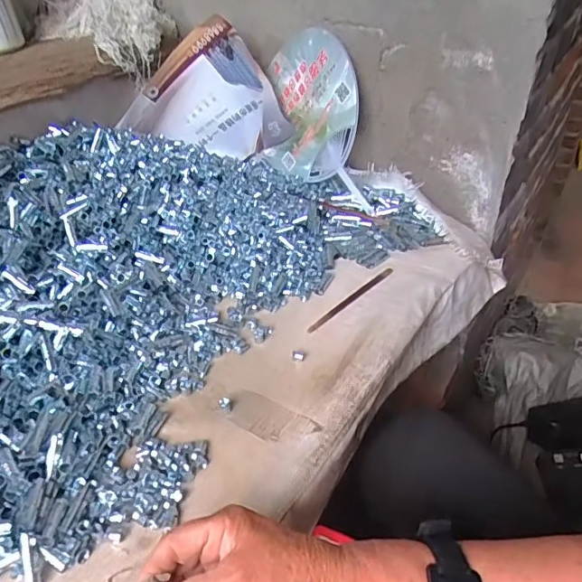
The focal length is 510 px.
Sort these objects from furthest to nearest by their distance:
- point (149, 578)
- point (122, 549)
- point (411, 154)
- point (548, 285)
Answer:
1. point (548, 285)
2. point (411, 154)
3. point (122, 549)
4. point (149, 578)

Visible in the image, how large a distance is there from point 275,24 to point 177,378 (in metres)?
0.542

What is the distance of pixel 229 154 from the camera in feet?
2.950

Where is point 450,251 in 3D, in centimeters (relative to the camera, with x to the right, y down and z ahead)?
(21.7, -5.3, 69.6)

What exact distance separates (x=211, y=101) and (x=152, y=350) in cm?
46.9

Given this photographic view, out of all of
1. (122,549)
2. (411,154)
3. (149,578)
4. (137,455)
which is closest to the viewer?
(149,578)

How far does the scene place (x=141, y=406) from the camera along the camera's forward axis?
1.661 ft

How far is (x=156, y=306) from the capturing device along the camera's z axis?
2.029 ft

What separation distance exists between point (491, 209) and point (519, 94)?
0.155 meters

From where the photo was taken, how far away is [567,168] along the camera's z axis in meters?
2.056

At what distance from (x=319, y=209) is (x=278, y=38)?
0.852ft

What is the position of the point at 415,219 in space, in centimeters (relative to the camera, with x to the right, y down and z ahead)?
(18.0, -10.4, 74.3)

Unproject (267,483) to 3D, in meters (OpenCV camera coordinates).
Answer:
(-0.021, 0.166, 0.439)

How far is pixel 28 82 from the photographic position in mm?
664

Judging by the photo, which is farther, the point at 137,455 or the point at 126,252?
the point at 126,252

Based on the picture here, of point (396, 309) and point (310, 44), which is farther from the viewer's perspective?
point (310, 44)

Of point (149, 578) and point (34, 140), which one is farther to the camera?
point (34, 140)

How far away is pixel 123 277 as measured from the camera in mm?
631

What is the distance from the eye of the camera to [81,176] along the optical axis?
703 millimetres

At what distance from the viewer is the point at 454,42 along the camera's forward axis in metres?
0.641

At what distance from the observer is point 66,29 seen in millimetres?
776

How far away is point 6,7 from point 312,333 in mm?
594

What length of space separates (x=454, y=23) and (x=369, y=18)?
0.111 m
